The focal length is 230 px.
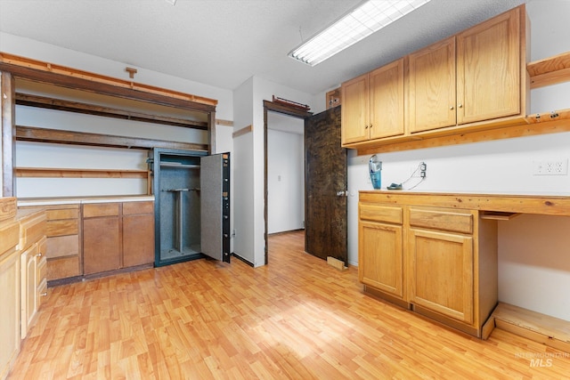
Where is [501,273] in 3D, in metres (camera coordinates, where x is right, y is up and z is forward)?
(1.90, -0.73, 2.00)

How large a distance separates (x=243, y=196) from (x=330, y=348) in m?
2.30

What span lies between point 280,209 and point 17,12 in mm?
4485

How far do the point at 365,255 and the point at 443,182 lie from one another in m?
1.09

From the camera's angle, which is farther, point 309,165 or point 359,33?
point 309,165

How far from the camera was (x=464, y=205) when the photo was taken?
5.62 feet

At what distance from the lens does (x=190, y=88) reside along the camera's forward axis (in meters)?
3.37

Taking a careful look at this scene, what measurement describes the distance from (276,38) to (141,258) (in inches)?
121

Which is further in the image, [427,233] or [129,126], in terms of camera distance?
[129,126]

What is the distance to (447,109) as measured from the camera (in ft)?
6.56

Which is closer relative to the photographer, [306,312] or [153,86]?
[306,312]

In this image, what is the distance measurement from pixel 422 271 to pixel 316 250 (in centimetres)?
182

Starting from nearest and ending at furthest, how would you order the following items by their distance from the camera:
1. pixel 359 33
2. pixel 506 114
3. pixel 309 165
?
pixel 506 114 → pixel 359 33 → pixel 309 165

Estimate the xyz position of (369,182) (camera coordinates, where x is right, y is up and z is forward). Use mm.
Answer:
(1121, 95, 3039)

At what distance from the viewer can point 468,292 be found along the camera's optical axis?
1.67 m

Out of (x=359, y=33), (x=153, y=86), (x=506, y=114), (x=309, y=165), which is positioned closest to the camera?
(x=506, y=114)

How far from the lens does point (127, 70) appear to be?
9.43ft

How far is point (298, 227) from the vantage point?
5.69 m

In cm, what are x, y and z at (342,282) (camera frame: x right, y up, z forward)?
(67, -108, 265)

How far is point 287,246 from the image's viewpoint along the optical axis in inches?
169

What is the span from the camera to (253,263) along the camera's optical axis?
3162 mm

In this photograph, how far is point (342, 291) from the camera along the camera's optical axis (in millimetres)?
2428

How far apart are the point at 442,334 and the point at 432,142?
176 cm
